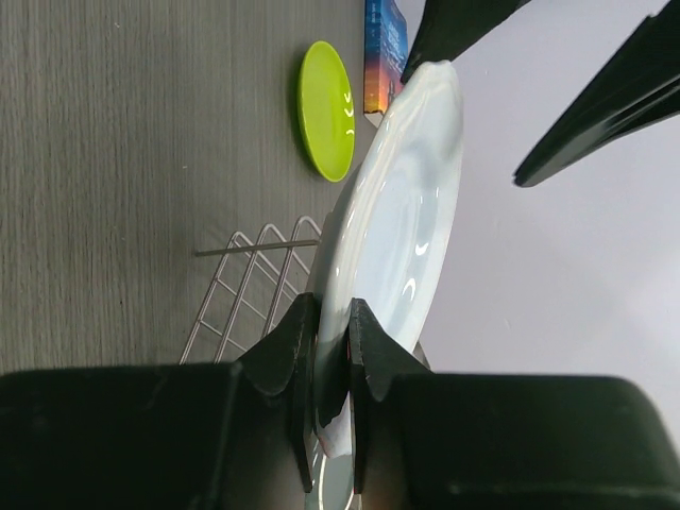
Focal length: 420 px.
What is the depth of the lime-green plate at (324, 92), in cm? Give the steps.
Physical span ≈ 14.9 cm
Edges: (321, 40), (330, 180)
Span in pixels = √((330 − 321)² + (180 − 40)²) = 140 px
Distance = focal length × physical span / span in pixels = 420 × 14.9 / 140 = 44.7 cm
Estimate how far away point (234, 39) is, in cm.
32.7
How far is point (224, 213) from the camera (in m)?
0.321
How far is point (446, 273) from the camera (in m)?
0.739
